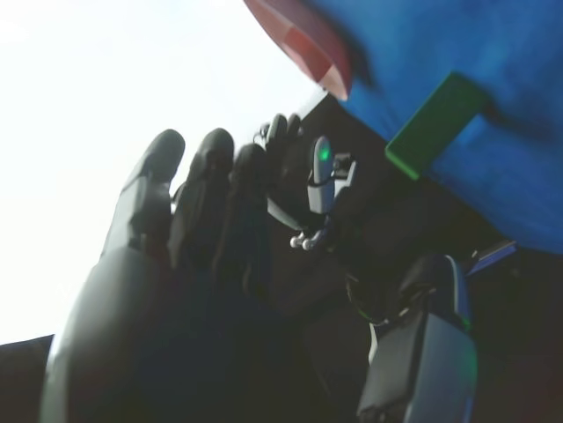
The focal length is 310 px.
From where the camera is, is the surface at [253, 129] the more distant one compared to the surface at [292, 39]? yep
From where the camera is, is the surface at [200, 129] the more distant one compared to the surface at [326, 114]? nope
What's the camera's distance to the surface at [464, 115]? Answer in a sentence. Looking through the camera, the surface at [464, 115] is about 17.6 cm away.
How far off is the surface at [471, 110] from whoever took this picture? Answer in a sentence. Along the camera's viewing axis, the surface at [471, 110] is 17.5 cm out.
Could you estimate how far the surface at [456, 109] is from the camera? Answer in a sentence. From the viewpoint of this photo, the surface at [456, 109] is 17.6 cm away.
